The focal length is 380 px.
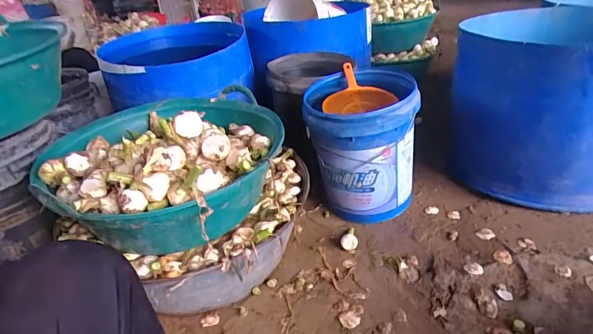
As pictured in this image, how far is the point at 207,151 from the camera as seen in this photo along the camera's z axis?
2.611ft

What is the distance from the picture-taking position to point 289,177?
3.502 ft

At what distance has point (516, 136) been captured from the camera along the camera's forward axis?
109.1cm

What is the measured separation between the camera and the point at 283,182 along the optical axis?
3.458ft

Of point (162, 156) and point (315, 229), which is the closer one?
point (162, 156)

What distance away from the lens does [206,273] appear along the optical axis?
783 mm

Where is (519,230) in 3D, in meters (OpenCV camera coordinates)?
(0.608, 0.174, 1.047)

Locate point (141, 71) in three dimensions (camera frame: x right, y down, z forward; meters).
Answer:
(-0.490, -0.302, 1.214)

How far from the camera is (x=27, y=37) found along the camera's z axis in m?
1.072

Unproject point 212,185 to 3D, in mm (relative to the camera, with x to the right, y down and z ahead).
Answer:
(-158, 34, 721)

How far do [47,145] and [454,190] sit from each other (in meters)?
1.227

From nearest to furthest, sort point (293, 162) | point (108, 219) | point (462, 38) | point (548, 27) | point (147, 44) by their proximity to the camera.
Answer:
point (108, 219)
point (293, 162)
point (462, 38)
point (548, 27)
point (147, 44)

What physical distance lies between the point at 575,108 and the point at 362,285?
27.16 inches

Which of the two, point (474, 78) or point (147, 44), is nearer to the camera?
point (474, 78)

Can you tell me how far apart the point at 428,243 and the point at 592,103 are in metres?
0.528

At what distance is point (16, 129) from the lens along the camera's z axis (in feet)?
2.798

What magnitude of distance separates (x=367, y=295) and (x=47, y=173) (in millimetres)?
765

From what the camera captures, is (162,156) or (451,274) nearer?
(162,156)

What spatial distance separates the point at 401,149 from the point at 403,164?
60 millimetres

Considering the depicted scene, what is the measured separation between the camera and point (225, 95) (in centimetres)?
114.0

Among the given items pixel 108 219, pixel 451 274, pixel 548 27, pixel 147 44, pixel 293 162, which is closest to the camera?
pixel 108 219

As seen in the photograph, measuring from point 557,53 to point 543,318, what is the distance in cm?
62.5

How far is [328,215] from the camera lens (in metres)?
1.254
